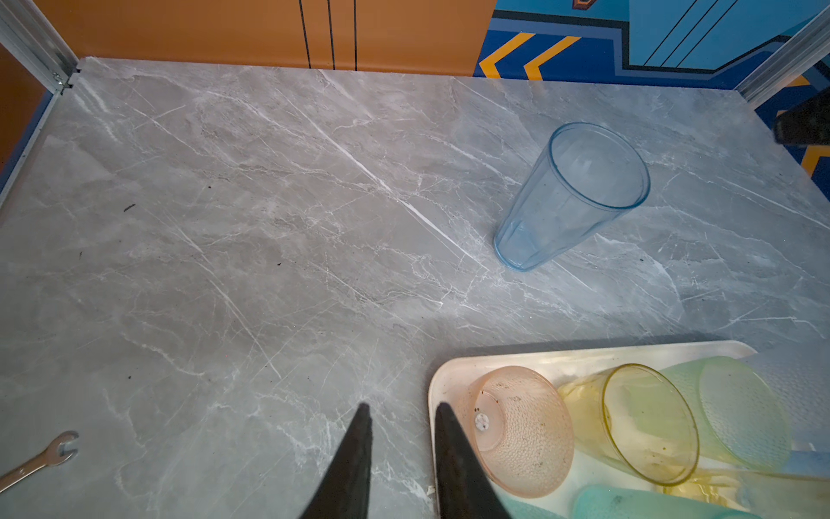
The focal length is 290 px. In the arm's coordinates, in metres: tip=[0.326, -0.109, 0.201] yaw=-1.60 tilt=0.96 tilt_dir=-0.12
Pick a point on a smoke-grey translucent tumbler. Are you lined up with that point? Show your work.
Smoke-grey translucent tumbler: pixel (598, 166)
Where the gripper would land, going straight down: (372, 421)
Gap right in the picture ≈ 0.186 m
Gap up in the picture ≈ 0.186 m
Picture right, in the arm's axes = (cos(yaw), sin(yaw)) = (cos(-1.60), sin(-1.60)) = (-0.029, -1.000)
Picture up, in the arm's axes = (-sin(yaw), cos(yaw)) = (1.000, -0.029)
Move = gap right × picture right + gap up × picture up = 0.186 × (-0.029, -1.000) + 0.186 × (1.000, -0.029) = (0.181, -0.191) m
Goal = tip + move = (0.326, -0.109) + (0.181, -0.191) = (0.507, -0.300) m
Length of the move = √(0.181² + (-0.191)²) = 0.263 m
Lined up (within 0.02 m)? 0.263 ≥ 0.02, so no
